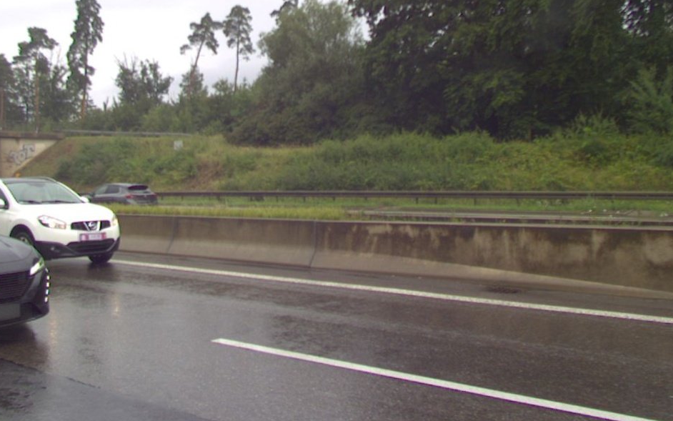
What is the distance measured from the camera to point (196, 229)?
13.7m

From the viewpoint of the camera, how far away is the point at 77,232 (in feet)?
40.9

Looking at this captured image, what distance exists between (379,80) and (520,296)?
41.8 metres

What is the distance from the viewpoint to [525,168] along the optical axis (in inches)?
1470

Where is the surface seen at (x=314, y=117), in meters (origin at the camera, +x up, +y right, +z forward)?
(7.60, -1.91, 59.99)

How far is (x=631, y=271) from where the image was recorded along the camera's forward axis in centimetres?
938

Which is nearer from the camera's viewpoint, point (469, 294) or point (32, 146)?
point (469, 294)

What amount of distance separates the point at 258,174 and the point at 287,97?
494 inches

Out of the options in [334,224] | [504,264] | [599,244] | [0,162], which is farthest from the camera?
[0,162]

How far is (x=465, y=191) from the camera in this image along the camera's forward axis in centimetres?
3809

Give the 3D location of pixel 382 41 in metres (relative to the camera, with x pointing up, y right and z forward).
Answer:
(11.39, 3.10, 49.65)

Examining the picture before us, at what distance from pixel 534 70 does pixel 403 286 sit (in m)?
37.4

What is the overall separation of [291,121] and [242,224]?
44.8 metres

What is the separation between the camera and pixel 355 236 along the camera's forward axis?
11.7 m

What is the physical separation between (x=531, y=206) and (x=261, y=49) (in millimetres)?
36309

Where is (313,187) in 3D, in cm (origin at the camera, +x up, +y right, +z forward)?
(136, -142, 4353)

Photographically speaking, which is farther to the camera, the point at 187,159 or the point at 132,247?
the point at 187,159

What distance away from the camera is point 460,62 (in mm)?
47403

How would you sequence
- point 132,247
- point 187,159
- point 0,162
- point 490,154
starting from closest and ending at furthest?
point 132,247 → point 490,154 → point 187,159 → point 0,162

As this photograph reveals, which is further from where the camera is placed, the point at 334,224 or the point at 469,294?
the point at 334,224

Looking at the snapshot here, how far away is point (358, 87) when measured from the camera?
192 ft

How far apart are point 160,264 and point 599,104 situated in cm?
4048

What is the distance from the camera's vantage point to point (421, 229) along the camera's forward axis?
10988mm
